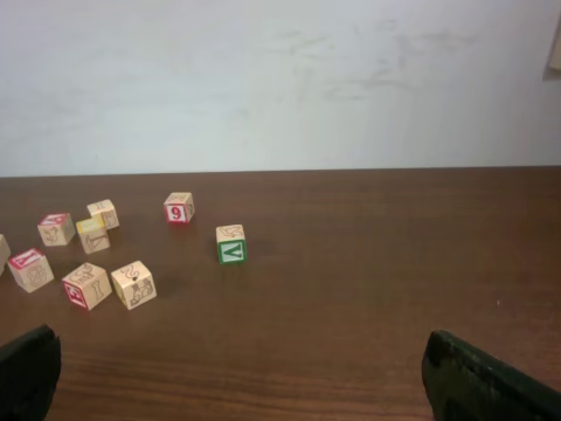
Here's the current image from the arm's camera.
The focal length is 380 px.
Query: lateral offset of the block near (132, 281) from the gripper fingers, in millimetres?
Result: 102mm left.
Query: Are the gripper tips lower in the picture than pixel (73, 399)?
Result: No.
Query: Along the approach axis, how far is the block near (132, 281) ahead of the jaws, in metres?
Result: Still 0.222m.
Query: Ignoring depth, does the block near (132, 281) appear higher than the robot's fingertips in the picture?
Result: Yes.
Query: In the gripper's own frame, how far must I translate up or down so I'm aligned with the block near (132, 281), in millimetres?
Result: It's 137mm down.
